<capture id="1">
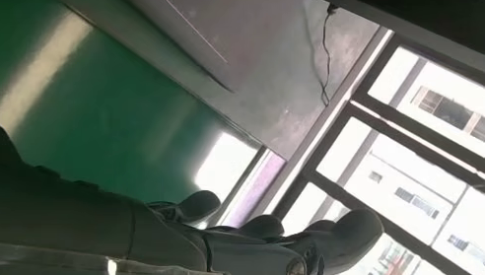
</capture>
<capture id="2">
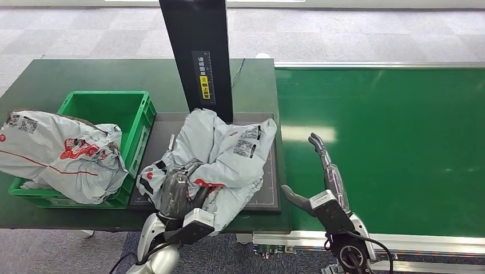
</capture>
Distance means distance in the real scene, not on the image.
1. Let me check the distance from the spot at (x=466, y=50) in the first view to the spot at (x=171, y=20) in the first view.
Measured in 3D, the distance from the spot at (x=466, y=50) in the first view to the spot at (x=171, y=20) in the first view is 25.1cm.
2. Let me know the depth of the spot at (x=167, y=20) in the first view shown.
The z-distance from the camera to the spot at (x=167, y=20) in the first view shown is 34.5cm.
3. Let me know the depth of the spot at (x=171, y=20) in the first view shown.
The estimated depth of the spot at (x=171, y=20) in the first view shown from the camera is 34.7cm.
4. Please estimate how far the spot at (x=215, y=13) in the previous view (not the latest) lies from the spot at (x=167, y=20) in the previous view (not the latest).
distance from the spot at (x=215, y=13) in the previous view (not the latest) to the spot at (x=167, y=20) in the previous view (not the latest) is roughly 5.2cm
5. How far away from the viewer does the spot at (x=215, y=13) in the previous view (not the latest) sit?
The estimated depth of the spot at (x=215, y=13) in the previous view (not the latest) from the camera is 37.9cm.
